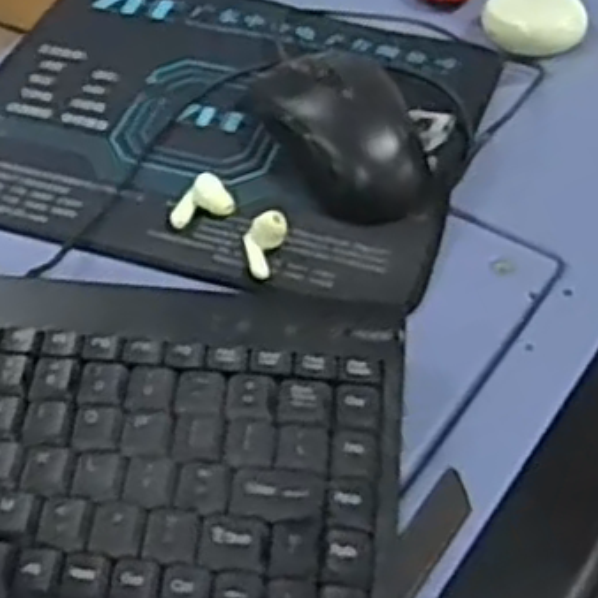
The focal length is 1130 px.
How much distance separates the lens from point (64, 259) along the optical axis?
0.504 metres

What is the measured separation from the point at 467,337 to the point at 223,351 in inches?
4.06

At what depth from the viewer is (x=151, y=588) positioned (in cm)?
38.5

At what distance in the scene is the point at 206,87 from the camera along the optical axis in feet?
1.896

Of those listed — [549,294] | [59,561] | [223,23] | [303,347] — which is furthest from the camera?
[223,23]

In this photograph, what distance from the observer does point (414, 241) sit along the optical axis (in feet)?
1.662

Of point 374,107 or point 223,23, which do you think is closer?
point 374,107

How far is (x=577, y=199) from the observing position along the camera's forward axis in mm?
527

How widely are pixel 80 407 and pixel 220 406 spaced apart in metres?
0.053

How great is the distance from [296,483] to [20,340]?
123mm

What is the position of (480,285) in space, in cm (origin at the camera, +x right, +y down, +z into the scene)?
(7.5, -0.7, 49.2)

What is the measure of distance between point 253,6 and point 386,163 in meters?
0.163

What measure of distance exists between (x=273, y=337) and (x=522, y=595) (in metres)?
0.125

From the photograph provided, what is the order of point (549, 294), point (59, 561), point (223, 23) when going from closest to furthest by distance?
point (59, 561), point (549, 294), point (223, 23)

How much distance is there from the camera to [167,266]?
0.507 m

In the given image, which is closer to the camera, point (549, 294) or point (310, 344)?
point (310, 344)

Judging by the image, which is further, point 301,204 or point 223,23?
point 223,23

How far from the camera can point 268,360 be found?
43.7 cm

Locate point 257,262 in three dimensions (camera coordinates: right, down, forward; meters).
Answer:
(-0.018, -0.016, 0.497)

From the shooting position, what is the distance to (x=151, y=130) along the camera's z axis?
564mm

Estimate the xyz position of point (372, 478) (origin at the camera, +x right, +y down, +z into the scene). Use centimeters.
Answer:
(2.4, 6.1, 40.9)

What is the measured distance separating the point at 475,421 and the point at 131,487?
0.134m

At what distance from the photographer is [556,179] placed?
538mm
